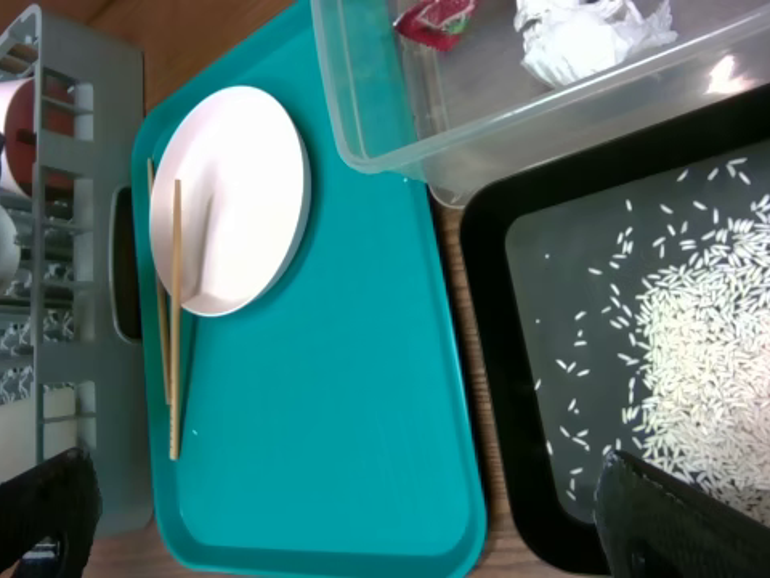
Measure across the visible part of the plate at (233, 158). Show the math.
True size ≈ 18.5 cm
Edge pixels: (198, 314), (261, 92)
Size in pixels = √((261 − 198)² + (314 − 92)²) = 231 px
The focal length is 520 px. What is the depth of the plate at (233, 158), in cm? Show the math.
Distance from the camera = focal length × true size / size in pixels = 520 × 18.5 / 231 = 41.6 cm
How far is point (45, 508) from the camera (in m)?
0.08
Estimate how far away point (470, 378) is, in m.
0.30
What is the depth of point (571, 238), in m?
0.28
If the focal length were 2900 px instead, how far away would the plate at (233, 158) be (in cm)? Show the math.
Distance from the camera = focal length × true size / size in pixels = 2900 × 18.5 / 231 = 232.3 cm
